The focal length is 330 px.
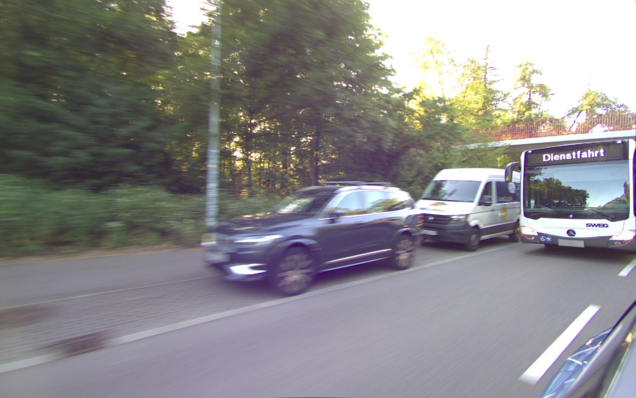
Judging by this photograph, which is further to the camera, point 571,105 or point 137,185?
point 571,105

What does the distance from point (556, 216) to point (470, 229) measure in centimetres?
212

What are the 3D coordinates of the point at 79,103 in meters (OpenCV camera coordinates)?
(-6.47, -2.43, 9.08)

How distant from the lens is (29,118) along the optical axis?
26.5ft

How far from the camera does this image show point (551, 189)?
38.8 feet

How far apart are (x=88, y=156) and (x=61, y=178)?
1.20 m

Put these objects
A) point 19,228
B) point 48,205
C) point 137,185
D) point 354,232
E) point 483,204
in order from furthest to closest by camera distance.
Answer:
point 483,204, point 137,185, point 48,205, point 19,228, point 354,232

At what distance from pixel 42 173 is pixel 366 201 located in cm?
847

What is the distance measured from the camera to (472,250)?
31.5 feet

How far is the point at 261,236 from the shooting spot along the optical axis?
4999 millimetres

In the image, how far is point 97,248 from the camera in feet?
24.4

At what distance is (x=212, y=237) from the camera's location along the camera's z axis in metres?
5.57

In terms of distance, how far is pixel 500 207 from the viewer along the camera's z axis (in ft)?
35.6

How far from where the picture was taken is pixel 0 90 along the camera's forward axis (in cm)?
761

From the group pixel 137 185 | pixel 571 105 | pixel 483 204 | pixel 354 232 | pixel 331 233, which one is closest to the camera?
pixel 331 233

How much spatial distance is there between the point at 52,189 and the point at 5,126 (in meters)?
1.57

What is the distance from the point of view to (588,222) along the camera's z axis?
27.4ft

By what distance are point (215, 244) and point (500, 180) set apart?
32.2 ft

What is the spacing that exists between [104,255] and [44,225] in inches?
47.5

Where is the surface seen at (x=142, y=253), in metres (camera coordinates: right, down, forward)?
(-3.84, 1.26, 7.35)

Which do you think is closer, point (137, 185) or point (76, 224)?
point (76, 224)

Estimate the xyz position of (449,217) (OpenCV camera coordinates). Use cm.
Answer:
(392, 61, 951)

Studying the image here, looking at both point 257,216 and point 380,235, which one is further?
point 380,235
